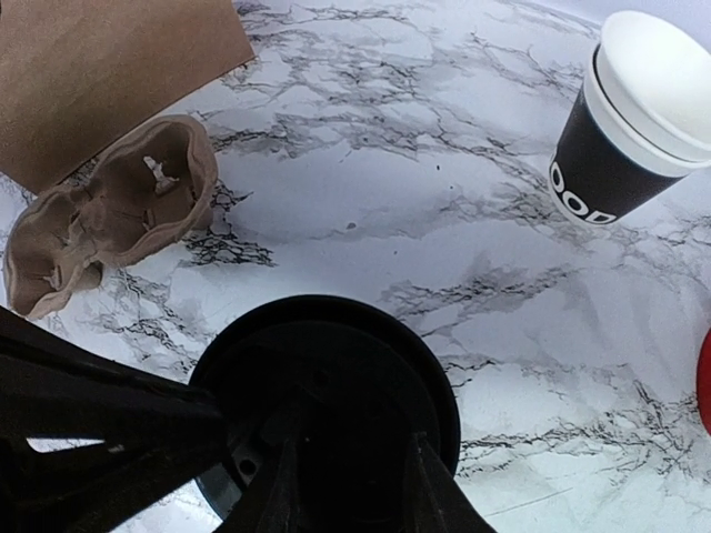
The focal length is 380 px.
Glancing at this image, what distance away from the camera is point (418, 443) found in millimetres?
88

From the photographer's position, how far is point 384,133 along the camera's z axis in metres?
0.267

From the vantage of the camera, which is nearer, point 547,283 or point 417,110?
point 547,283

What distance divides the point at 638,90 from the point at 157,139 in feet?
0.953

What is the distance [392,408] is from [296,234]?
0.562ft

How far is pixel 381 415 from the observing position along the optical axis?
97 mm

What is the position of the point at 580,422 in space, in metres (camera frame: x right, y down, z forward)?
(0.145, 0.099, 0.193)

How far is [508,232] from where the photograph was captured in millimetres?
235

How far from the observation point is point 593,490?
17.8cm

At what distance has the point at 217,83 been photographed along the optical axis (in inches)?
12.02

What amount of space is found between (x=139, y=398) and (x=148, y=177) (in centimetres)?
24.3

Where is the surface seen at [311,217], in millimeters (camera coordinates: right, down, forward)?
(-23, -31, 254)

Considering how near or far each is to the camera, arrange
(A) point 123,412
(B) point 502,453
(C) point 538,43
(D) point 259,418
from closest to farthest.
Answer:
(A) point 123,412 → (D) point 259,418 → (B) point 502,453 → (C) point 538,43

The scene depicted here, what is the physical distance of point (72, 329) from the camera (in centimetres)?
25.4

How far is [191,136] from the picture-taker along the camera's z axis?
23.7 centimetres

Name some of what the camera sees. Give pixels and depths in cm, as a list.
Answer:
- pulp cup carrier (111, 211): 23.8 cm
- lid (333, 383): 10.0 cm

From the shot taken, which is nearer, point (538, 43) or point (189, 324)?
point (189, 324)

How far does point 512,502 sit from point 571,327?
4.53 inches
